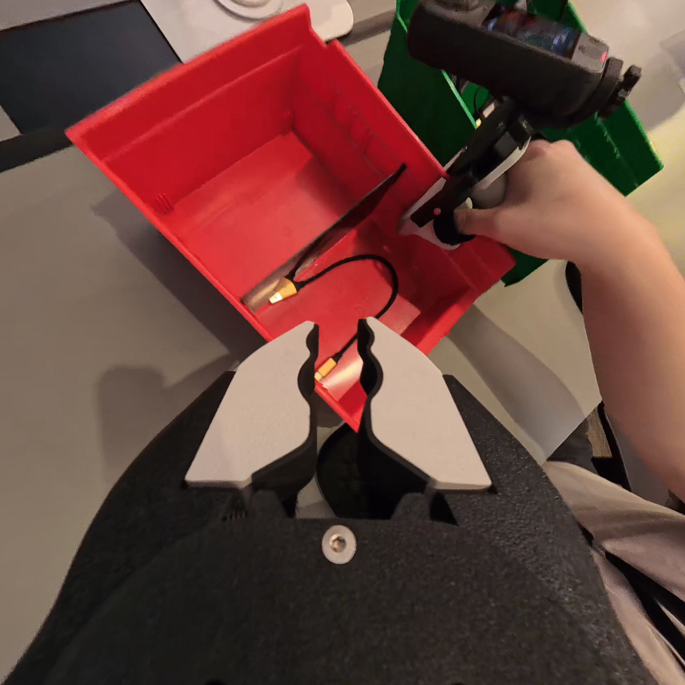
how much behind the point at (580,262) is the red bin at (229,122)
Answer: Seen from the camera, the red bin at (229,122) lies further off than the point at (580,262) by about 4.5 cm.
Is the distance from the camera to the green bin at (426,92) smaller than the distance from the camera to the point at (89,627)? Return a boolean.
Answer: false
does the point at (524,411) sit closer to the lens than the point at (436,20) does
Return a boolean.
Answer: false
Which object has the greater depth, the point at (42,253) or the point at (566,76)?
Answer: Of the point at (42,253) and the point at (566,76), the one with the larger depth is the point at (42,253).
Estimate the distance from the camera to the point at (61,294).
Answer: The point at (61,294) lies at roughly 25.8 cm from the camera.
